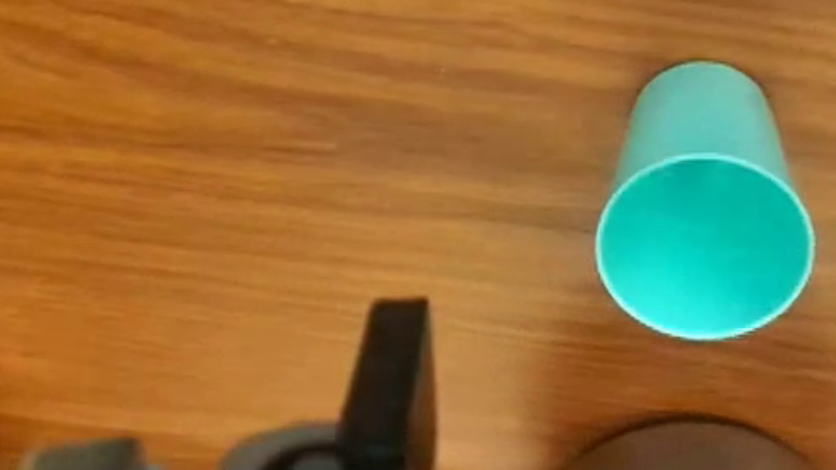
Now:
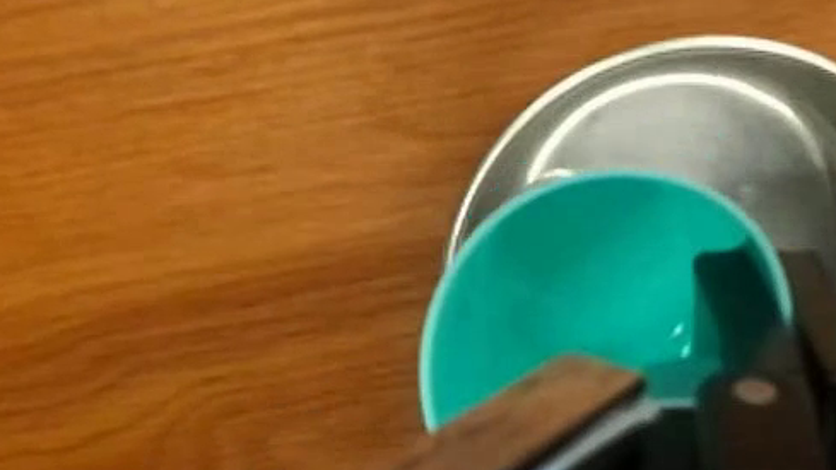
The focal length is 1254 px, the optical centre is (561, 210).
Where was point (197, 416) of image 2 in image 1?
out of view
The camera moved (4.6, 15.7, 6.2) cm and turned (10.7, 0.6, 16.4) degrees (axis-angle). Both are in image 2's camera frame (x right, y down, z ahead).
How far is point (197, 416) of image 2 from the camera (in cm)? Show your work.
In image 1: out of view, so can't triangulate
Depth by eye ~ 34.2 cm
